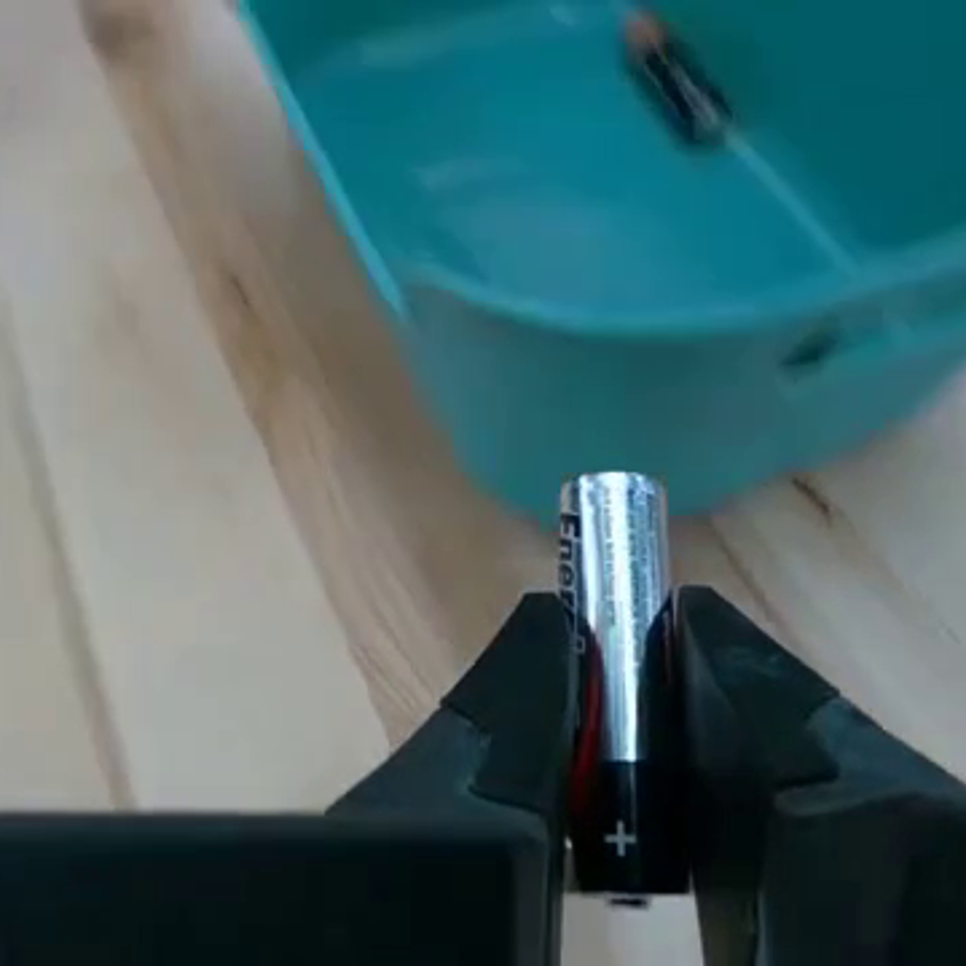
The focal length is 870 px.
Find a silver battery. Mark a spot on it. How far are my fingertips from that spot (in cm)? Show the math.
Where the fingertips would meet: pixel (591, 636), depth ≈ 10.9 cm
Silver battery: pixel (618, 588), depth ≈ 10.3 cm
Forward = object depth − fingertip depth = 10.3 − 10.9 = -0.6 cm
Right of the fingertips ≈ 0.3 cm
Down from the fingertips ≈ -0.6 cm
Distance = √(forward² + right² + down²) = √((-0.6)² + 0.3² + (-0.6)²) = 0.9 cm
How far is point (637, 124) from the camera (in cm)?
24.8
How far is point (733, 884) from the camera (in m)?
0.07
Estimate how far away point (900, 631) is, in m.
0.17
